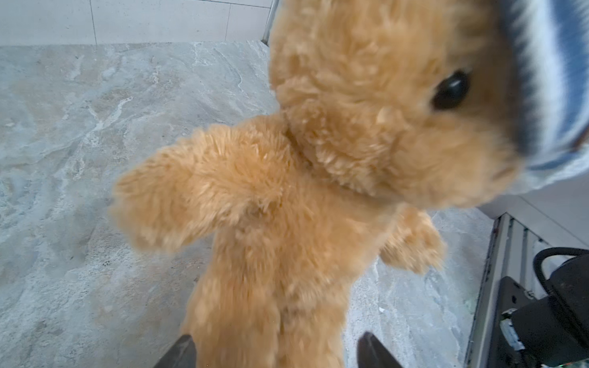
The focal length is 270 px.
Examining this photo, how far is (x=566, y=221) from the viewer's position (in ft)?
1.831

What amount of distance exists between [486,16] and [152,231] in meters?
0.123

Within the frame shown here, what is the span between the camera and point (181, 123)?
1.326ft

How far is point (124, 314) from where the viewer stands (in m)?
0.214

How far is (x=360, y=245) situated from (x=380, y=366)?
0.049 meters

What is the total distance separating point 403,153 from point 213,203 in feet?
0.236

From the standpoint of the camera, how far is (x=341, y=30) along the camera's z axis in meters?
0.088

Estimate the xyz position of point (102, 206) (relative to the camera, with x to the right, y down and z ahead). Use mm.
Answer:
(-205, 22, 268)

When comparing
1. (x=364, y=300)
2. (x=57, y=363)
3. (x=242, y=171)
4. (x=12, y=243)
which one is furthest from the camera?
(x=364, y=300)

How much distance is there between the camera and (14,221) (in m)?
0.226

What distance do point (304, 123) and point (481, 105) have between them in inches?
2.24

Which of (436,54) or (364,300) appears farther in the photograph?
(364,300)

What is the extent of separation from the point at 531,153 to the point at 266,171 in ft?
0.288

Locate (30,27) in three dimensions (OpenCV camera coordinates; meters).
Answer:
(-0.418, -0.232, 0.401)

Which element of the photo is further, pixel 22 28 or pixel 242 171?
pixel 22 28

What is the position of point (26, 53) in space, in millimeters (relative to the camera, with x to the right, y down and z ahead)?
(-397, -182, 374)

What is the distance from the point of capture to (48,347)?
0.592 ft

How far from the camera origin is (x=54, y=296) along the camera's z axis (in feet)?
0.661

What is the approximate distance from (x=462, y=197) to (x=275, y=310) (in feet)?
0.275

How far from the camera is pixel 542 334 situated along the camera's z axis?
0.326m

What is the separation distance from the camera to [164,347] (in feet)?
0.687

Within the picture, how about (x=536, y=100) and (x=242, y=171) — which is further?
(x=242, y=171)

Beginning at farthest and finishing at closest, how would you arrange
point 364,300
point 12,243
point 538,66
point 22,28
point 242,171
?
point 22,28
point 364,300
point 12,243
point 242,171
point 538,66
